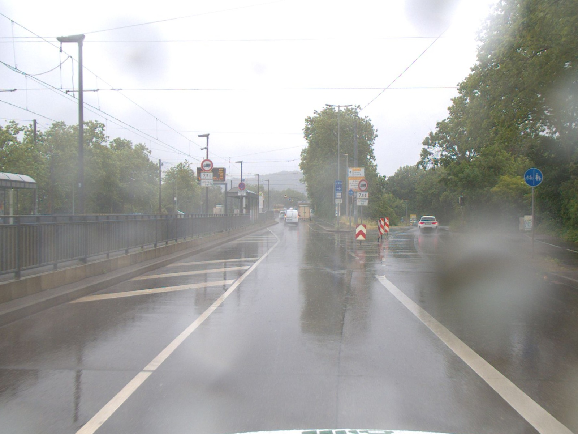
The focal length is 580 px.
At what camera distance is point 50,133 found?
70709mm

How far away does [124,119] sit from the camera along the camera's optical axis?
2746 centimetres

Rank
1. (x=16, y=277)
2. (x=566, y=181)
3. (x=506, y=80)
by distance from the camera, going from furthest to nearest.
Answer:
(x=566, y=181)
(x=506, y=80)
(x=16, y=277)

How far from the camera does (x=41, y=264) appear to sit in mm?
10270

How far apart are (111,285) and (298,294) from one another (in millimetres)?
17609

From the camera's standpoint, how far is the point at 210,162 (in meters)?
28.5

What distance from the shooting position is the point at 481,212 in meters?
55.1

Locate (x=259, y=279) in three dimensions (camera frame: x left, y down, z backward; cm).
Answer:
(146, 290, -2869)

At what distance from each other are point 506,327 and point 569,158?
106 feet

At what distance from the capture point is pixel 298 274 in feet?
95.9

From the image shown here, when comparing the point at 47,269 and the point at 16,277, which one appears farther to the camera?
the point at 47,269

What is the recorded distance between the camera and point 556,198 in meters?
37.6

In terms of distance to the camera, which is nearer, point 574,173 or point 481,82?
point 481,82

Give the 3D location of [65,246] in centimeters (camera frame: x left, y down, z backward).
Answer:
(426, 54, -1136)

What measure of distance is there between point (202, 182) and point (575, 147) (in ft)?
71.3

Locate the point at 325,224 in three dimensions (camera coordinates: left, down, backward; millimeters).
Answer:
(-1827, 371, -29373)

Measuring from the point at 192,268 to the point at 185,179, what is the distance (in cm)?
410

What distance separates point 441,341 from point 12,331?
5495 mm

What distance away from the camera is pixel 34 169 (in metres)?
60.8

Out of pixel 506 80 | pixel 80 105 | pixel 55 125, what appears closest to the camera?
pixel 80 105

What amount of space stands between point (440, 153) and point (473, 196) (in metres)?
10.6

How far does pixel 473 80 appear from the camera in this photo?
26333 millimetres

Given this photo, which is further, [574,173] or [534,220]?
[534,220]
